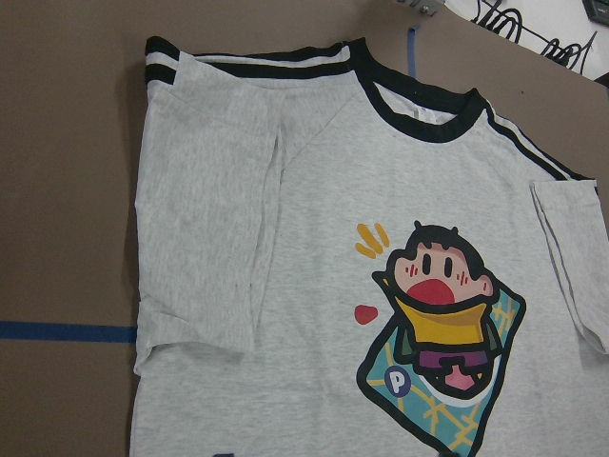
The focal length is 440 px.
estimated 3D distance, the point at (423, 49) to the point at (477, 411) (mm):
384
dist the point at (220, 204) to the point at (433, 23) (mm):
365
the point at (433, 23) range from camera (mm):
524
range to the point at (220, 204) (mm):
336
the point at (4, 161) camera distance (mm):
278
